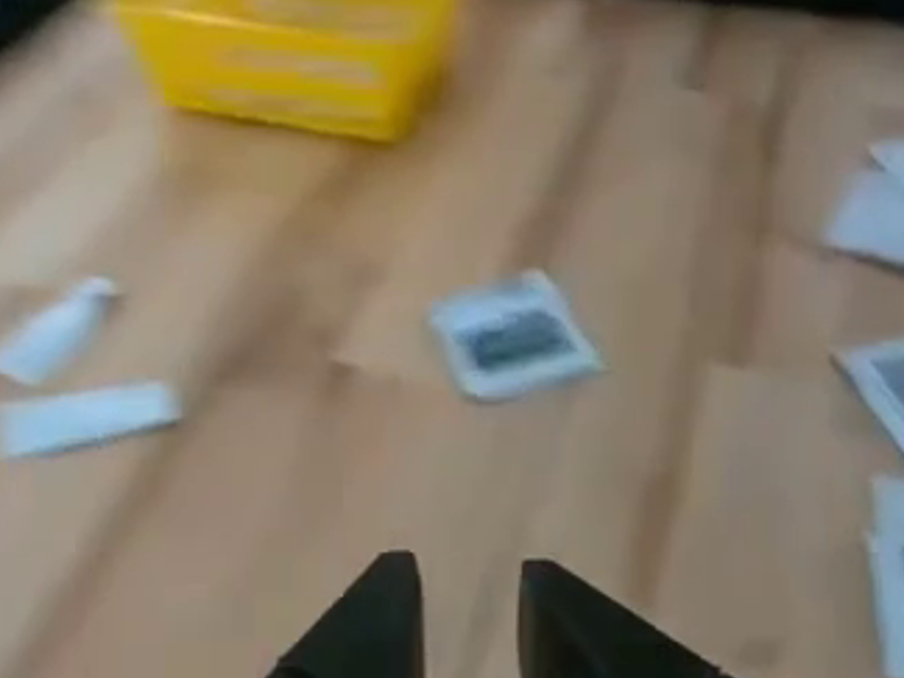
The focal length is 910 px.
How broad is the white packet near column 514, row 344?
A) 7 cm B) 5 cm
B
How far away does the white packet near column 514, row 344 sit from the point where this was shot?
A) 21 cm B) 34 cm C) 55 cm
B
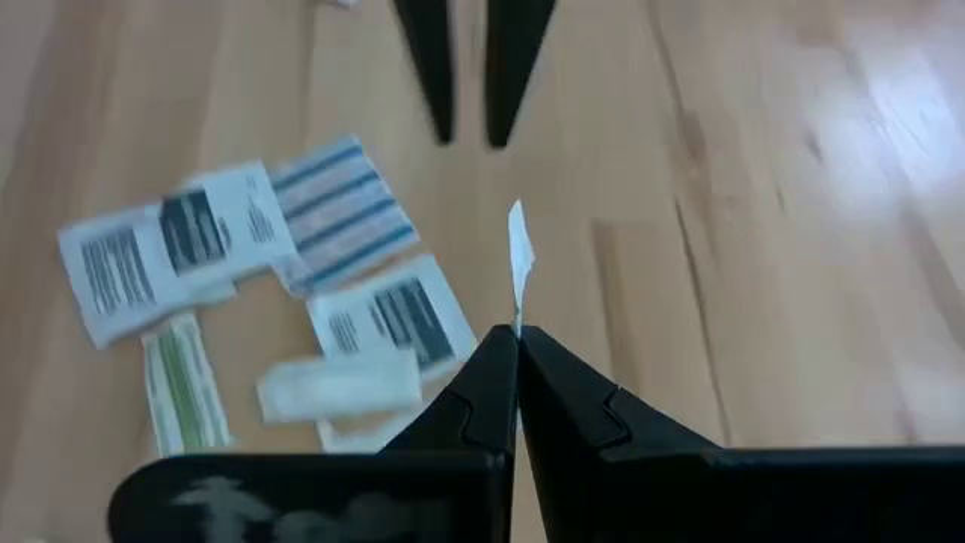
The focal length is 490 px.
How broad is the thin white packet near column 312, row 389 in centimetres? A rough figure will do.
2 cm
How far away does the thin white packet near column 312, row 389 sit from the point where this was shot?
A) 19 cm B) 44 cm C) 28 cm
A
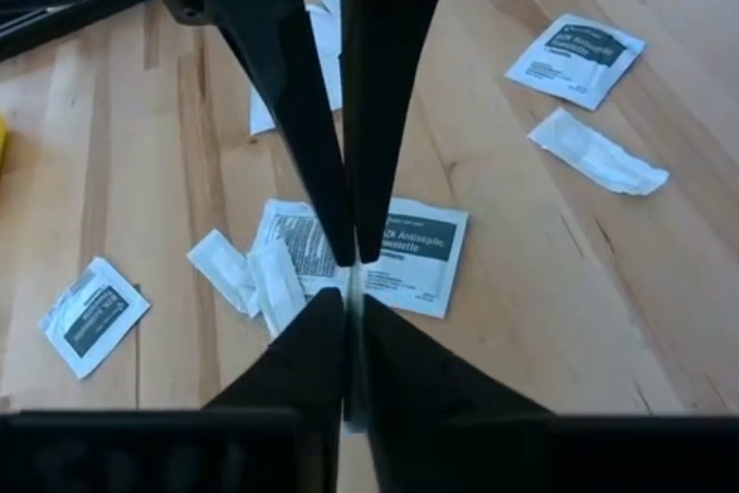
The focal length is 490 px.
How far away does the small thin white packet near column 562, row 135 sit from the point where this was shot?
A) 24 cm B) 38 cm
A
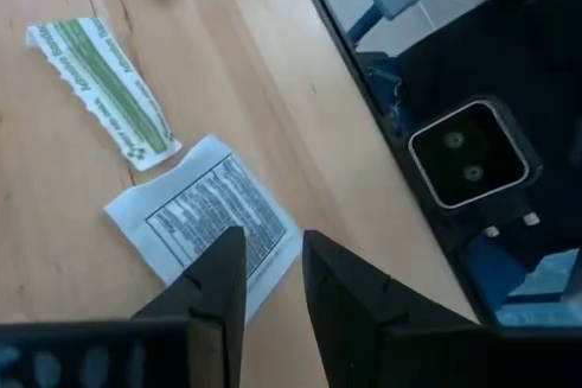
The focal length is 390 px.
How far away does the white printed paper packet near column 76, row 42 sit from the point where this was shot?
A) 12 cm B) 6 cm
A
